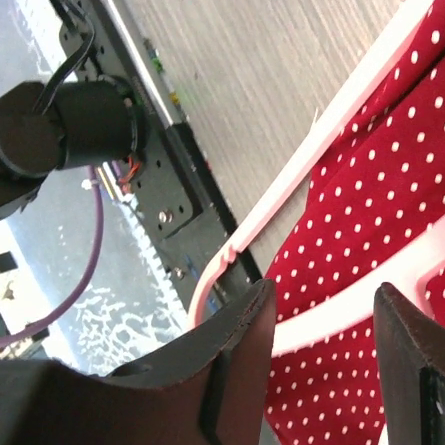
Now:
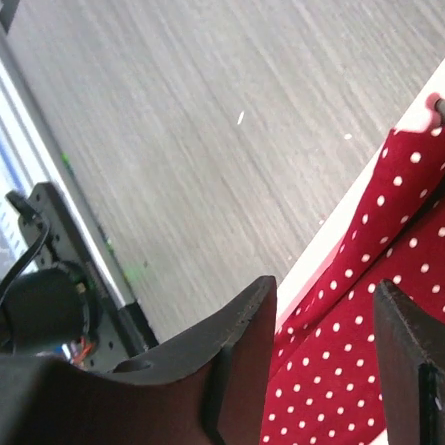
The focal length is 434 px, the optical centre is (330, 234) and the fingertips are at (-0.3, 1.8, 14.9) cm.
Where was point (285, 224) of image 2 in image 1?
[357, 11]
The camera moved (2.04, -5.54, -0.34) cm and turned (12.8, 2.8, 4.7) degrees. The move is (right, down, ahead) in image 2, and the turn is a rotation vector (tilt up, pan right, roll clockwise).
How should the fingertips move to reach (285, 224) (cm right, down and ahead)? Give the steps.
Match in image 1: (357, 11)
Lens distortion: small
Without the rotation = (357, 11) rotated by (-12.8, -2.8, -4.7) degrees = (321, 122)
Parallax in y = 122 - 224 = -102 px
Pixels from centre = 122 - 234 = -112 px
Depth = (focal length * move down - pixels from centre * move ahead) / parallax = (434 * (-5.54) - (-112) * (-0.34)) / (-102) = (-2404.36 - 38.08) / (-102) = -2442.44 / (-102) = 23.9 cm
Right of the camera = (x - centre x) * depth / focal length = (285 - 330) * 23.9 / 434 = -2.5 cm
Down from the camera = (y - centre y) * depth / focal length = (224 - 234) * 23.9 / 434 = -0.6 cm
From the fingertips = (right, down, depth) - fingertips = (-2.5, -0.6, 23.9) - (-0.3, 1.8, 14.9) = (-2.2, -2.4, 9.0) cm
If I closed now, would that point be between the fingertips? no
